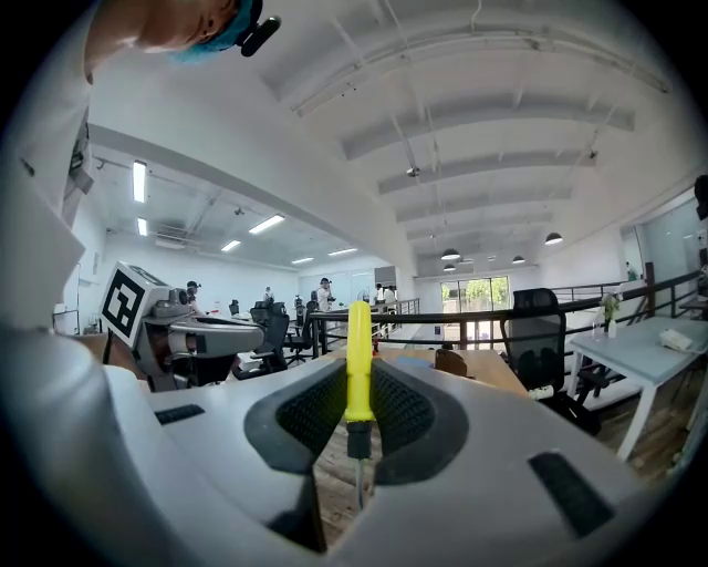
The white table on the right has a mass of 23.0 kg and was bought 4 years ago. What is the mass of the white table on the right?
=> The white table on the right has a mass of 23.0 kg.
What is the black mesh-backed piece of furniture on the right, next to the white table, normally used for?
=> It is an office chair, used for sitting on while working at a desk.
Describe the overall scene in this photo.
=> This is a wide fisheye view of a bright, white-walled workspace with an arched ceiling, seen from just behind a gripper. There are desks, black office chairs and dark railings, with several people in the background. A large window at the far end shows greenery outside.
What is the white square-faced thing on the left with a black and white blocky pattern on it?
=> A fiducial marker tag
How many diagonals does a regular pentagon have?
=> A regular pentagon has five diagonals.
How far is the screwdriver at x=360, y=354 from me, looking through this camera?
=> About 0.11 metres
